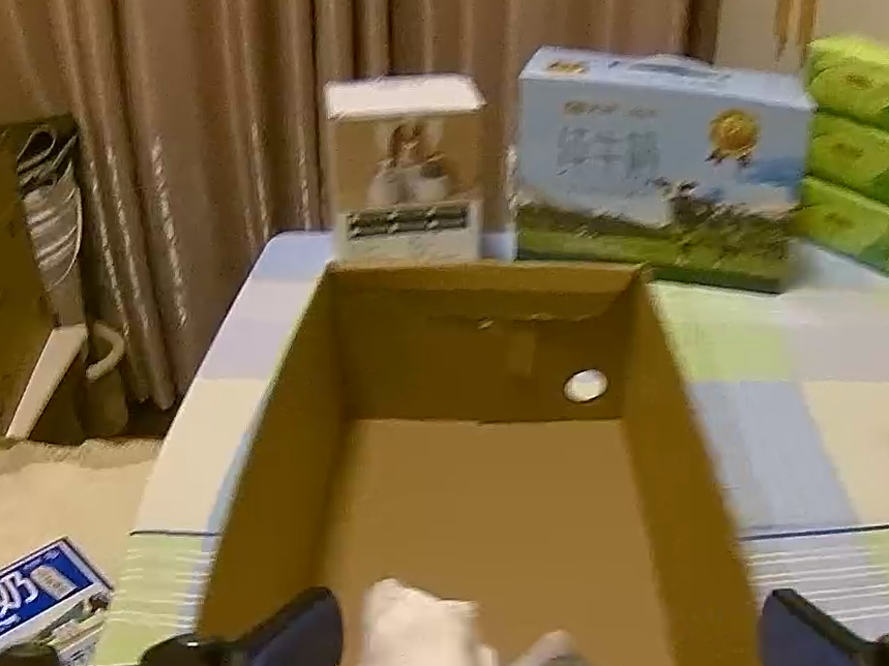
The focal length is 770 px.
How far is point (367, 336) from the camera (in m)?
0.524
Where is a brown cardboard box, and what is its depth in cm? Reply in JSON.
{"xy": [420, 448], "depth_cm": 54.2}
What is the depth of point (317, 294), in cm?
46.1
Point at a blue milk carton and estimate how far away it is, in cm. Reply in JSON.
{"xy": [662, 162], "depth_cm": 69.4}
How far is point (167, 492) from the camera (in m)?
0.489
